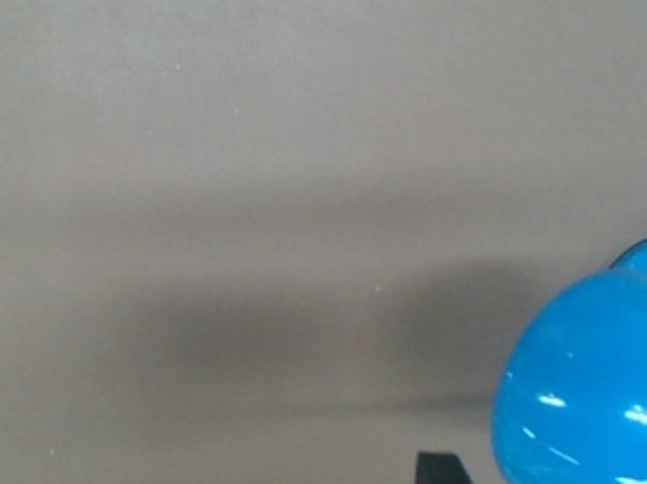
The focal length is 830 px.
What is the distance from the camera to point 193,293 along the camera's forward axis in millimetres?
565

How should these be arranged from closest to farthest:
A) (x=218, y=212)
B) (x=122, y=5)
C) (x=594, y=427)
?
1. (x=594, y=427)
2. (x=122, y=5)
3. (x=218, y=212)

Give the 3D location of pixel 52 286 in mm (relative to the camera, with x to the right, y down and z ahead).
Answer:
(-186, 31, 554)

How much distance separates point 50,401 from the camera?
1.875 feet

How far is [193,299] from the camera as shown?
1.857 ft

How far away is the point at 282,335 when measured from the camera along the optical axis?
1.896 feet

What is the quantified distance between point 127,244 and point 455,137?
0.23 meters

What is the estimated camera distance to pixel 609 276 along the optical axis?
0.39 m

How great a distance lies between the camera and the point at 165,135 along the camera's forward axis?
540mm

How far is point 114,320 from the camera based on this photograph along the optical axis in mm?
564

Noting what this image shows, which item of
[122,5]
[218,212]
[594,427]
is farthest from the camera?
[218,212]

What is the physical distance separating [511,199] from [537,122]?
0.05 metres

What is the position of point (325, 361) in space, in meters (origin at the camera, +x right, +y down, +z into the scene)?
(0.000, 0.082, 0.585)

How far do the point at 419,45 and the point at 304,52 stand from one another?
7.6 centimetres

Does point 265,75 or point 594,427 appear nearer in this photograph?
point 594,427

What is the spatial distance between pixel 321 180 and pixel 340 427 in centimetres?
17.6

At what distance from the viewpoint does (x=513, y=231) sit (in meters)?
0.58

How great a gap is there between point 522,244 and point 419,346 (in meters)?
0.10

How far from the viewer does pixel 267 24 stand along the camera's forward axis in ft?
1.75

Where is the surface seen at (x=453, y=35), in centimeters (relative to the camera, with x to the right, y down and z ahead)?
(8.5, -13.7, 54.5)

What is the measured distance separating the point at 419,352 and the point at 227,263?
147mm

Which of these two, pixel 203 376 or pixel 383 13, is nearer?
pixel 383 13

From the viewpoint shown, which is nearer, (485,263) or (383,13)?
(383,13)
